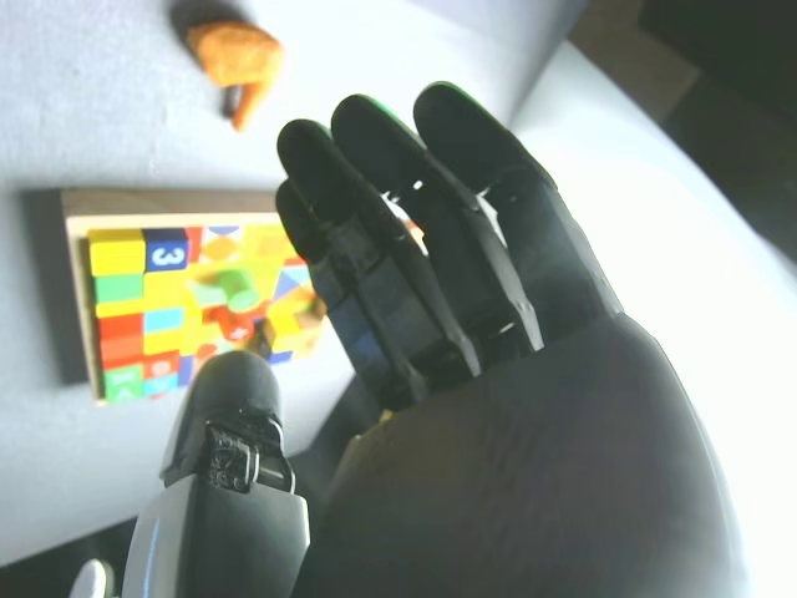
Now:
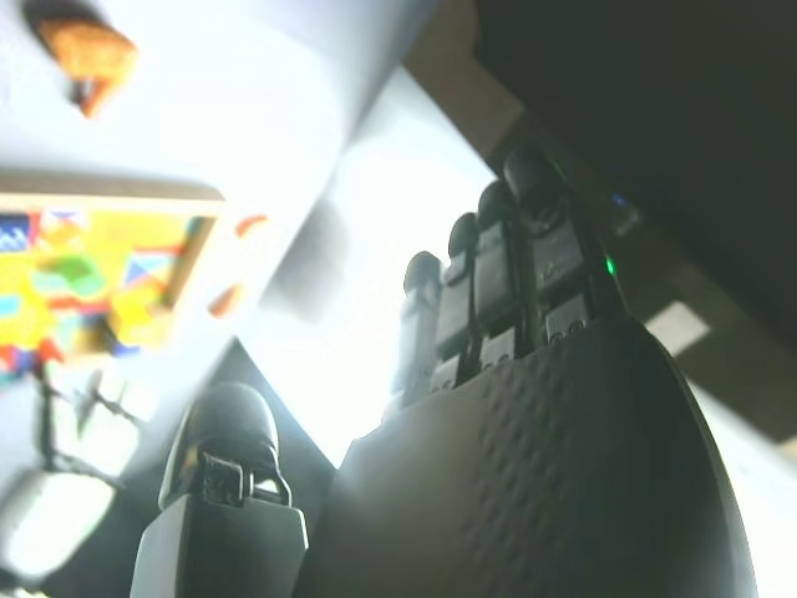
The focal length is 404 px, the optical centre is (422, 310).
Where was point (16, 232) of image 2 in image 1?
[177, 251]
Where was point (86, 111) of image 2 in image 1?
[237, 124]
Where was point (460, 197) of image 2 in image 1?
[639, 190]
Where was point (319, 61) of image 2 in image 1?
[474, 41]
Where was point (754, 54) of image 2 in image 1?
out of view
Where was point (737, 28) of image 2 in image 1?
out of view
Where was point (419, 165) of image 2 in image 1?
[585, 153]
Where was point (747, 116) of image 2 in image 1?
out of view
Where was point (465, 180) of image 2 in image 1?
[647, 167]
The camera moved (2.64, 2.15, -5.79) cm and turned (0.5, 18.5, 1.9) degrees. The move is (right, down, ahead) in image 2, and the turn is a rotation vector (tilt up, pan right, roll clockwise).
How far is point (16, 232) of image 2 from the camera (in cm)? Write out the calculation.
Same point in image 1: (177, 251)
Lens distortion: too large to triangulate
Estimated depth ≈ 26.8 cm
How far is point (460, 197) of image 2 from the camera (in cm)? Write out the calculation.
Same point in image 1: (639, 190)
Lens distortion: small
With the camera's turn undone = (639, 190) rotated by (-0.5, -18.5, -1.9) degrees = (488, 202)
Parallax in x = 488 − 460 = 28 px
Pixels from centre = 488 − 422 = 66 px
Depth = (focal length × move right − pixels from centre × move ahead) / parallax = (404 × 2.64 − 66 × (-5.79)) / 28 = (1066.56 − (-382.14)) / 28 = 1448.7 / 28 = 51.7 cm
